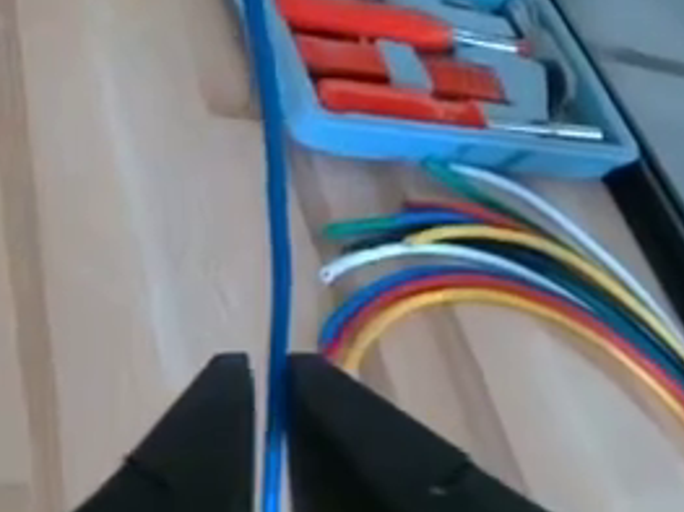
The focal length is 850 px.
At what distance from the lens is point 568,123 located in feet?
1.47

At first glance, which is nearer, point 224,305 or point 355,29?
point 224,305

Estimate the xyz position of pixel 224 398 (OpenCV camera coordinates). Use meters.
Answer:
(-0.012, 0.015, 0.088)

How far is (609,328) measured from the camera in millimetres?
381

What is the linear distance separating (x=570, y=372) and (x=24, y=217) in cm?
22.6

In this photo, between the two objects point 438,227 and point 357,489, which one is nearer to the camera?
point 357,489

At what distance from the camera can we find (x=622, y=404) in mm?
368

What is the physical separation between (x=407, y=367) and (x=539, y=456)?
6.0 centimetres

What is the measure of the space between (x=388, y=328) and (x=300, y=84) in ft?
0.32

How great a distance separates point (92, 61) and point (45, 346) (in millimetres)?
124

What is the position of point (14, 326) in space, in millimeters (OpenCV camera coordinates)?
(-95, 20, 232)

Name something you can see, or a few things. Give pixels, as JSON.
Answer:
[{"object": "thin blue wire", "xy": [274, 178]}]

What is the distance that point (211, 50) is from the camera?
1.141 feet

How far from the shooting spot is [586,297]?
38.6cm

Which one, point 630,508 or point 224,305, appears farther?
point 630,508

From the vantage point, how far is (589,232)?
42.4cm

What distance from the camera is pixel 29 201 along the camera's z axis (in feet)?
0.84

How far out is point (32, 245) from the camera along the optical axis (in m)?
0.25
